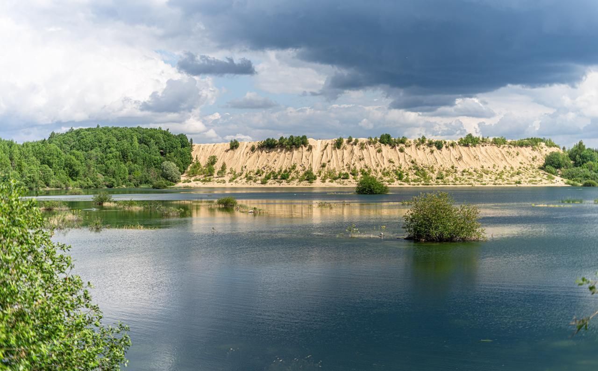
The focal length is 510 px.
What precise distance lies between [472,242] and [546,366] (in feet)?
77.9

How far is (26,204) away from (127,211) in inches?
2474

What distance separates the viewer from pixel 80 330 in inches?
497

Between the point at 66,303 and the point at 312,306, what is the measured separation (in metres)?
11.9

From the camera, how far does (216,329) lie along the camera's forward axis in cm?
1973

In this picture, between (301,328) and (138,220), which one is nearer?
(301,328)

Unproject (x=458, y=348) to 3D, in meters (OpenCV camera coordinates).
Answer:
(5.44, 5.58, 17.47)

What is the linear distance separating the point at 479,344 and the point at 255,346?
7848 millimetres

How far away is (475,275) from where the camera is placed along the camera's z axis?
27922 mm

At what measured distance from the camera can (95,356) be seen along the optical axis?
12477 mm

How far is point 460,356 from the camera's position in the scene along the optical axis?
1683 cm

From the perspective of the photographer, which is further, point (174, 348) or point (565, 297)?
point (565, 297)

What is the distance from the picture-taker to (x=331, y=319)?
20.6 m

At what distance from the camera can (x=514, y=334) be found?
18.8 meters

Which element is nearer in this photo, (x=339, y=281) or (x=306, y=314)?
(x=306, y=314)

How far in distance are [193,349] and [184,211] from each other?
55.0 meters

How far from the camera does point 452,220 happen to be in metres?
39.1

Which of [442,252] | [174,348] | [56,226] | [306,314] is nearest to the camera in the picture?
[174,348]

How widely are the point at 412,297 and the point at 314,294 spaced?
4.60 meters

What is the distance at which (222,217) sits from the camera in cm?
6356

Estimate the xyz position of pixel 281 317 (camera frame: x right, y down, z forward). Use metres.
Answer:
(-0.72, 5.41, 20.95)

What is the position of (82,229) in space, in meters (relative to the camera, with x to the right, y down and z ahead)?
(-22.14, 4.47, 52.22)

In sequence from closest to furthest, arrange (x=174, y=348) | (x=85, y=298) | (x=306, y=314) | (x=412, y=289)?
(x=85, y=298)
(x=174, y=348)
(x=306, y=314)
(x=412, y=289)
